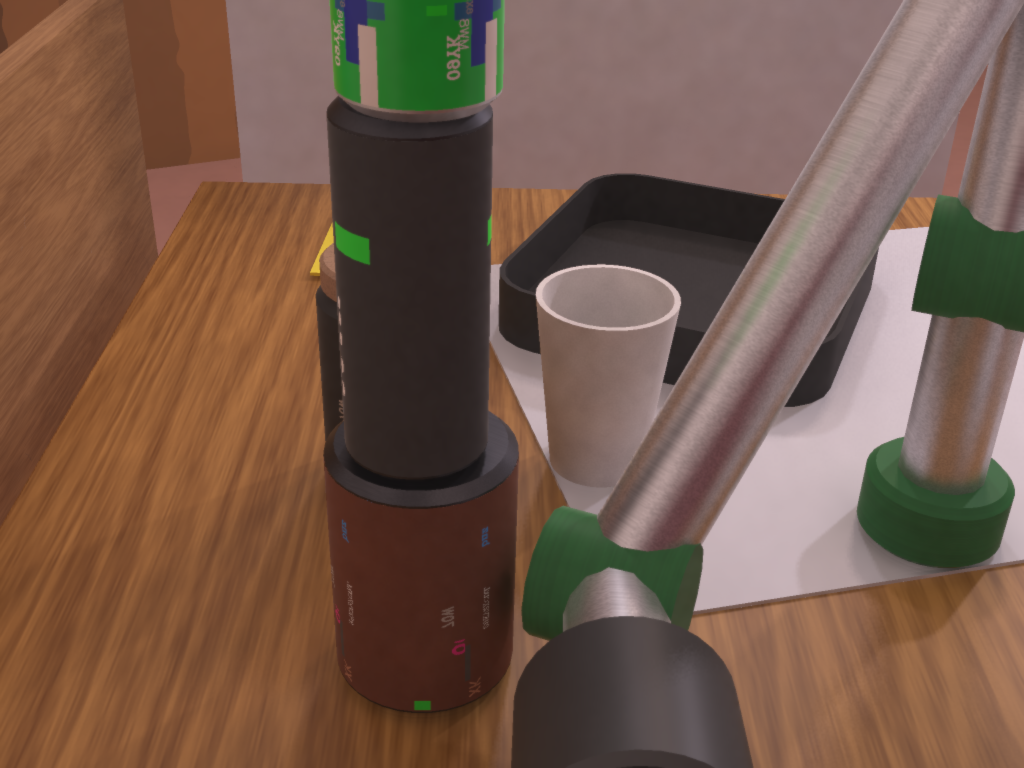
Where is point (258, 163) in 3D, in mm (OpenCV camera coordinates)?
(-241, -209, 1163)

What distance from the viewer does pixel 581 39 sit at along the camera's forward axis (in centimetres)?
110.2

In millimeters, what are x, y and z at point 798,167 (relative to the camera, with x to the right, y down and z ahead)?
(272, -206, 1164)

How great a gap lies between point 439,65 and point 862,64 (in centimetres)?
85.1

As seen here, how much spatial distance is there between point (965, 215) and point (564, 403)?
202 mm

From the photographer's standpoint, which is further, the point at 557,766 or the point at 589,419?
the point at 589,419

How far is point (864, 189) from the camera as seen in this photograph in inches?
17.90

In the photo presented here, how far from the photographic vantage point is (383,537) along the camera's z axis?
0.444m

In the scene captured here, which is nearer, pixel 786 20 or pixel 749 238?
pixel 749 238

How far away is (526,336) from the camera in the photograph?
738 mm

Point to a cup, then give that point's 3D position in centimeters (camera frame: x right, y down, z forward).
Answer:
[602, 365], at (4.3, -0.9, 57.7)

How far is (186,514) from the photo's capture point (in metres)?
0.600

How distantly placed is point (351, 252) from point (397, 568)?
0.402 ft

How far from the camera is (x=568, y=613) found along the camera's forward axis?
44.6 centimetres

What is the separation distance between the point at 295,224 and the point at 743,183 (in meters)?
0.474

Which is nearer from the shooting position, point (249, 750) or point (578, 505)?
point (249, 750)

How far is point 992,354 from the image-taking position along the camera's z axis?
52.7cm

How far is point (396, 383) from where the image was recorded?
0.414 m
